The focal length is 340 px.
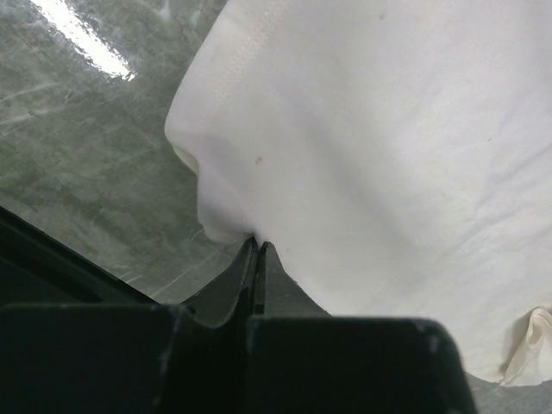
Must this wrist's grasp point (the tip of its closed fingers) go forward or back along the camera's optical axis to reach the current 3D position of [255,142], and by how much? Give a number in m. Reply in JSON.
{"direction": "forward", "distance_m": 0.022}

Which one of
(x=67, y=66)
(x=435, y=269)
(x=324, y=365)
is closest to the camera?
(x=324, y=365)

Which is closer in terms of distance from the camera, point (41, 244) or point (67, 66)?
point (67, 66)

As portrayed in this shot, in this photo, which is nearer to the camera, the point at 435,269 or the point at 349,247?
the point at 349,247

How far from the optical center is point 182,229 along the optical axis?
18.6 cm

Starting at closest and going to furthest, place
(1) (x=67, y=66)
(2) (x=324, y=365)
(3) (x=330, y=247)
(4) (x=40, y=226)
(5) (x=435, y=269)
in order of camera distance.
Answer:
(2) (x=324, y=365)
(1) (x=67, y=66)
(4) (x=40, y=226)
(3) (x=330, y=247)
(5) (x=435, y=269)

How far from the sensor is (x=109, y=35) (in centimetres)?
13.5

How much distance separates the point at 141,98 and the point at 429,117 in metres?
0.149

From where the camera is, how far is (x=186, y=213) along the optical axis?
0.596ft

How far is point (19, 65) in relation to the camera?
13.3 cm

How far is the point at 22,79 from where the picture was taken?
0.445ft

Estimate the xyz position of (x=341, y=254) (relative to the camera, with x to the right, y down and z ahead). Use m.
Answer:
(0.043, 0.030, 0.221)

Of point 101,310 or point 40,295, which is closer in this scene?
point 101,310

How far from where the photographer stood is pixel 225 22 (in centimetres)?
14.1

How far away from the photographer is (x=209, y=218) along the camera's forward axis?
0.604ft

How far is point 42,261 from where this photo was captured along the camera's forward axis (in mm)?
175

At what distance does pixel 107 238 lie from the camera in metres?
0.178

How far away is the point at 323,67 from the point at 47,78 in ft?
0.391

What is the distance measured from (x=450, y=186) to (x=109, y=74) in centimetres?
20.0

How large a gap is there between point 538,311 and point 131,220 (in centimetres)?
35.9

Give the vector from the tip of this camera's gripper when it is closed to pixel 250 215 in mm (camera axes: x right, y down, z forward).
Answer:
(-8, -14, 41)

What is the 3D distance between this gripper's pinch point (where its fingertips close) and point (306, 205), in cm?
5.6

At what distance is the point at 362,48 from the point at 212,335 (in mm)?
156

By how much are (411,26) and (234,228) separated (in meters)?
0.135

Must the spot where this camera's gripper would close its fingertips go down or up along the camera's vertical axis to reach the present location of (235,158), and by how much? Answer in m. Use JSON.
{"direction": "up", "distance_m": 0.044}

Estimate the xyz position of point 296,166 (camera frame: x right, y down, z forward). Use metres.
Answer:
(0.012, -0.023, 0.182)

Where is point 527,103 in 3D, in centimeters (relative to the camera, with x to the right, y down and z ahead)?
(14.7, -6.2, 19.4)
